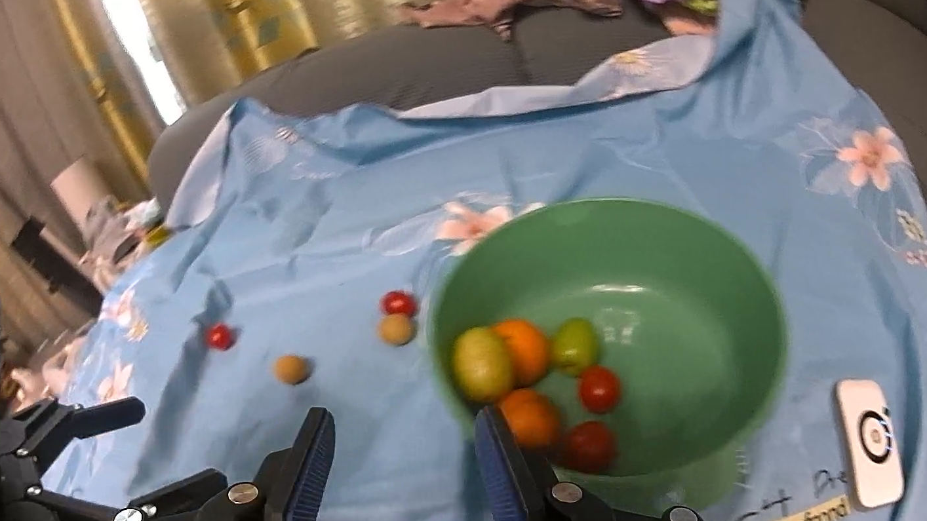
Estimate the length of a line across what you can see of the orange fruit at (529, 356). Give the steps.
Physical size ≈ 4.1 cm
Opposite edges: (513, 319), (539, 379)
Apparent size = √((539 − 513)² + (379 − 319)²) = 65 px
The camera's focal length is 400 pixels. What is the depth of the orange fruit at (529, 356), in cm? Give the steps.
Distance = focal length × physical size / apparent size = 400 × 4.1 / 65 = 25.2 cm
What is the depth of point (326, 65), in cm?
59.0
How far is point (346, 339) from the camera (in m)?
0.349
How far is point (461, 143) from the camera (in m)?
0.568
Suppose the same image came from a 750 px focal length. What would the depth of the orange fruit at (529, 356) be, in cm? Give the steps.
Distance = focal length × physical size / apparent size = 750 × 4.1 / 65 = 47.3 cm
